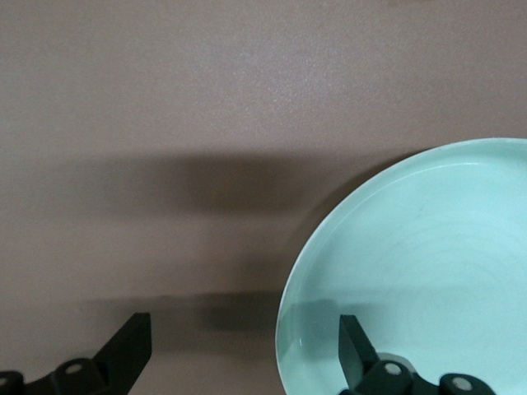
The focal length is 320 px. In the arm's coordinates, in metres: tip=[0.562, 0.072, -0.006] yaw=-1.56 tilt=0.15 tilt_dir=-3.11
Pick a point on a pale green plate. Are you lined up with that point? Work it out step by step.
Pale green plate: pixel (420, 254)
Going straight down, the gripper lands at: (246, 319)
Error right in the picture ≈ 0.088 m
Error up in the picture ≈ 0.034 m
Picture right, in the arm's axes = (cos(yaw), sin(yaw)) = (cos(-1.56), sin(-1.56)) = (0.011, -1.000)
Picture up, in the arm's axes = (-sin(yaw), cos(yaw)) = (1.000, 0.011)
Move = error right × picture right + error up × picture up = 0.088 × (0.011, -1.000) + 0.034 × (1.000, 0.011) = (0.035, -0.088) m
Target = tip + move = (0.562, 0.072) + (0.035, -0.088) = (0.597, -0.016) m
Distance to move = √(0.035² + (-0.088)²) = 0.095 m
Lined up (within 0.02 m)? 0.095 ≥ 0.02, so no
